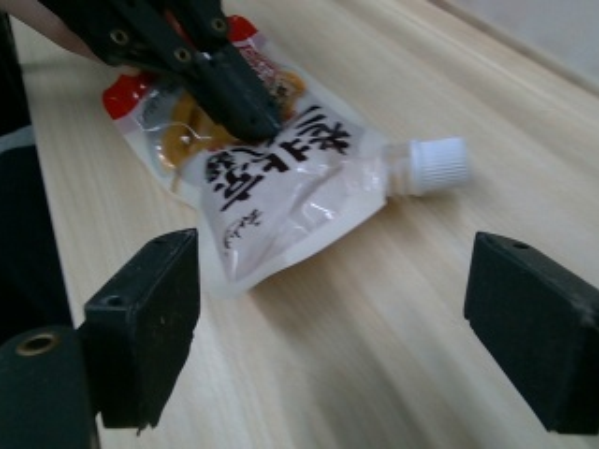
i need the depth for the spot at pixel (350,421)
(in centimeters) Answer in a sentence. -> The image puts the spot at pixel (350,421) at a depth of 12.4 cm.
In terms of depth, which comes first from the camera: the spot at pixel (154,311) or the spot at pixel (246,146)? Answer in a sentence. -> Comparing how far the spot at pixel (154,311) and the spot at pixel (246,146) are from the camera, the nearer is the spot at pixel (154,311).
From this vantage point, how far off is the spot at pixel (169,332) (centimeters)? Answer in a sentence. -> The spot at pixel (169,332) appears at a camera distance of 7.7 cm.
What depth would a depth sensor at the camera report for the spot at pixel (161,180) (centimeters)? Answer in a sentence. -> Along the camera's viewing axis, the spot at pixel (161,180) is 19.4 cm out.
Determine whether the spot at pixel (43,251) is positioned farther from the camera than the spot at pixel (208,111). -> Yes
